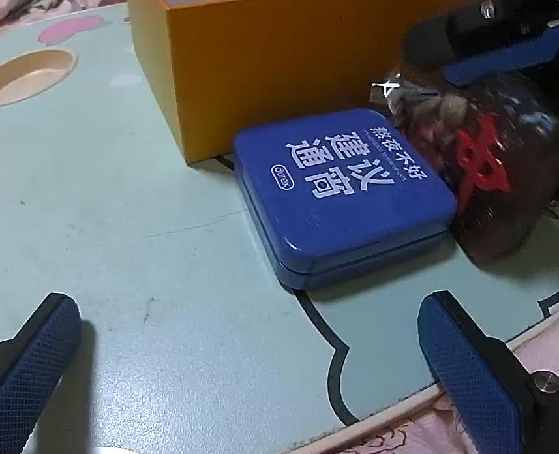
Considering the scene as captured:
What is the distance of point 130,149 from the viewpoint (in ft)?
0.557

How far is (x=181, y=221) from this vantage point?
0.476 feet

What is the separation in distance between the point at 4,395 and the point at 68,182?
0.363ft

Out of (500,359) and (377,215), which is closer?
(500,359)

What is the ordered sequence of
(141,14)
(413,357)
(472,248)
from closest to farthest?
1. (413,357)
2. (472,248)
3. (141,14)

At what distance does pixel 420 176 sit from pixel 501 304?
0.056 metres

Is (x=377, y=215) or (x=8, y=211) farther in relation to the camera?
(x=8, y=211)

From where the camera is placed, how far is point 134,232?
0.140 m

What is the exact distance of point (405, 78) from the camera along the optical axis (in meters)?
0.146

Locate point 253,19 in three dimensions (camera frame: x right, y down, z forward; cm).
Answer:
(-0.8, -7.2, 12.6)

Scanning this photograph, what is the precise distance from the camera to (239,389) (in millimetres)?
106

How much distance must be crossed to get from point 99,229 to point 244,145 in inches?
2.48

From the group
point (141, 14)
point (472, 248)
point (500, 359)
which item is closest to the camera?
point (500, 359)

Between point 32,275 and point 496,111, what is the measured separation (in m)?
0.170

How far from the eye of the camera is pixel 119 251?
0.134 meters

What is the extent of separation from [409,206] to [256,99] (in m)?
0.073

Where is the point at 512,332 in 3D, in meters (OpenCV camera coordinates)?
(0.080, 0.038, 0.118)

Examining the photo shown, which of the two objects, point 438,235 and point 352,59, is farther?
point 352,59

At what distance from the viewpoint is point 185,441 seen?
0.095 m

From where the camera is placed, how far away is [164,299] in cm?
12.3

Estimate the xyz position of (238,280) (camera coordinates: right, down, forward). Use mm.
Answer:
(-13, 18, 130)

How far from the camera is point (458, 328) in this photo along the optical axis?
9.1 centimetres

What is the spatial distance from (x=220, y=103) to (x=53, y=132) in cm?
9.6
